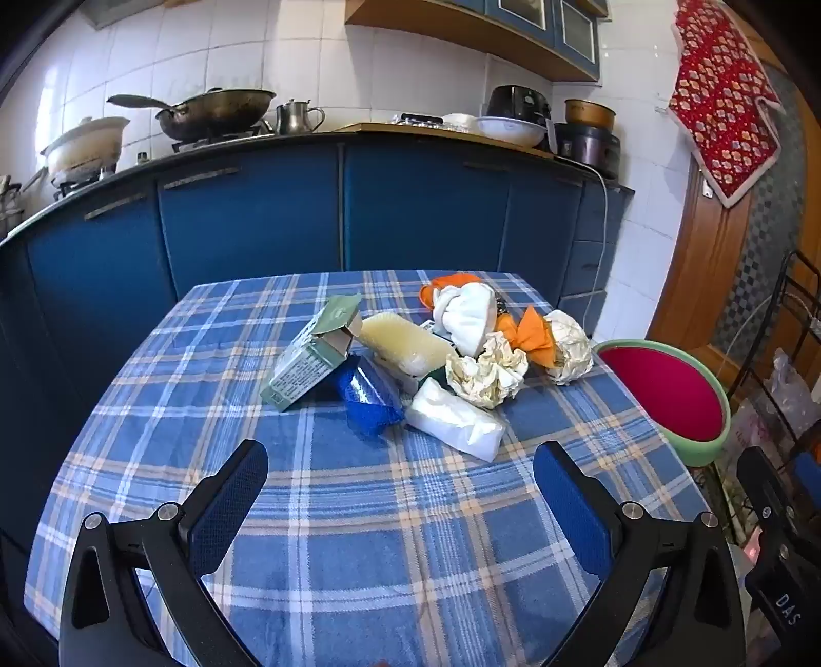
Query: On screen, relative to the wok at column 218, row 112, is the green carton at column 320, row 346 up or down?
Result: Down.
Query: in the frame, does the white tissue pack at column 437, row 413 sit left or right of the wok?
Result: Right.
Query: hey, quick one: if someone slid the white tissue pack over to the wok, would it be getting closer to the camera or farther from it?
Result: Farther.
